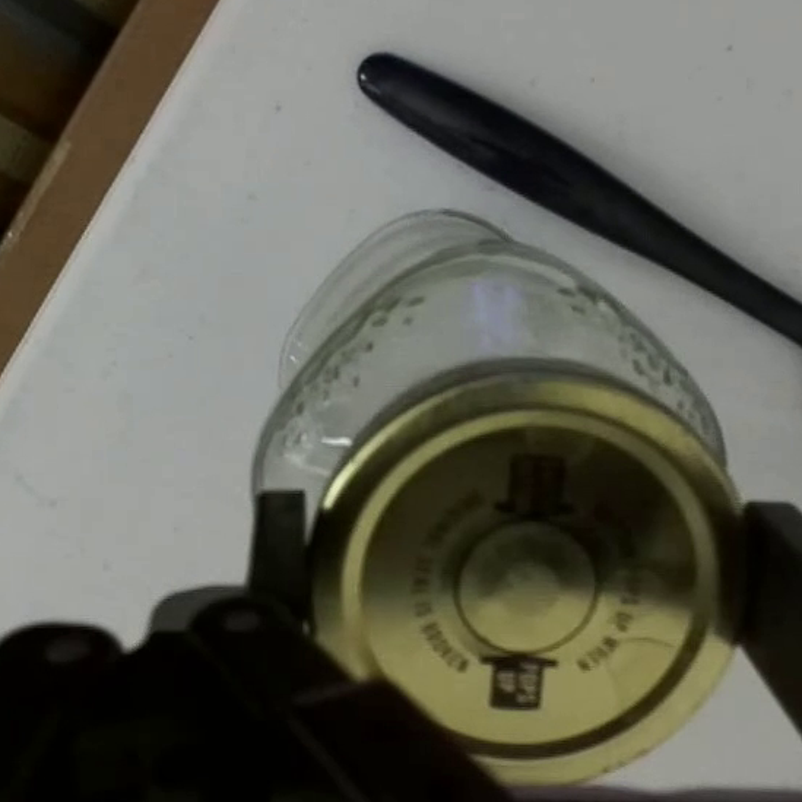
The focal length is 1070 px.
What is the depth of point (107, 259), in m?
0.325
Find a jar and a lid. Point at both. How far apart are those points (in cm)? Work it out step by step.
Jar: pixel (490, 437), depth ~ 15.0 cm
Lid: pixel (529, 513), depth ~ 15.3 cm
Offset in the image plane ~ 1.2 cm
Depth offset = 15.3 - 15.0 = 0.3 cm
Total distance = sqrt(offset in the image plane**2 + depth offset**2) = sqrt(1.2**2 + 0.3**2) = 1.2 cm
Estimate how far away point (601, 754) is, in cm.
15.7
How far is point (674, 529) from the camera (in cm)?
15.3
